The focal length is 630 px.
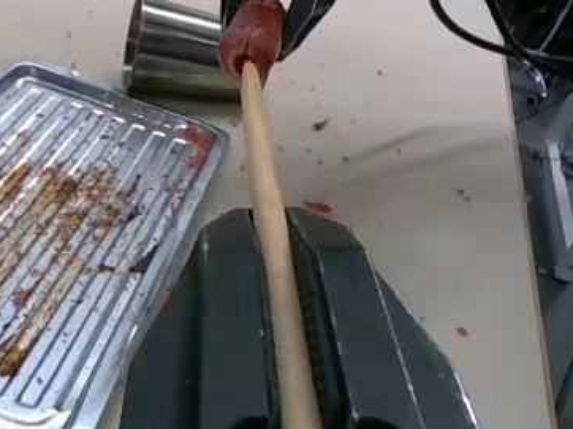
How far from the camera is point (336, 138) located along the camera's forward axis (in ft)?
1.25

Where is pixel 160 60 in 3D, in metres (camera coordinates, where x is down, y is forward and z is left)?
(-0.091, 0.363, 0.075)

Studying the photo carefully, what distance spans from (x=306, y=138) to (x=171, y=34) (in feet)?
0.33

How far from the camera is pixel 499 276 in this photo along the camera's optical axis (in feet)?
1.03

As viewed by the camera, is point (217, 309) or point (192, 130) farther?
point (192, 130)

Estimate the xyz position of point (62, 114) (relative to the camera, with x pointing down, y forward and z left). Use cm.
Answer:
(-5.4, 32.9, 12.3)

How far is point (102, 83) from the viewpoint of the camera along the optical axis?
37.3 centimetres

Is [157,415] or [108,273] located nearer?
[157,415]

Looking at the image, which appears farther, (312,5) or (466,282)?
(466,282)

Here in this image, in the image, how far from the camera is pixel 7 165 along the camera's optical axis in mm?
285

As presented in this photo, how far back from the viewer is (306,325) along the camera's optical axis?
7.3 cm

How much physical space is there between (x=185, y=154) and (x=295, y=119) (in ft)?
0.29

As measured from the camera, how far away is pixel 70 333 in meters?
0.22

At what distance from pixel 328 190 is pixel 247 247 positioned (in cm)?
25.7

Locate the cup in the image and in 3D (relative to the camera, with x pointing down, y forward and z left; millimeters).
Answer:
[174, 46], at (-100, 363, 67)

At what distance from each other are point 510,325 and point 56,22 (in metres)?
0.35

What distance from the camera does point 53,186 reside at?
283 mm

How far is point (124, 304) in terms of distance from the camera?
23.4 cm
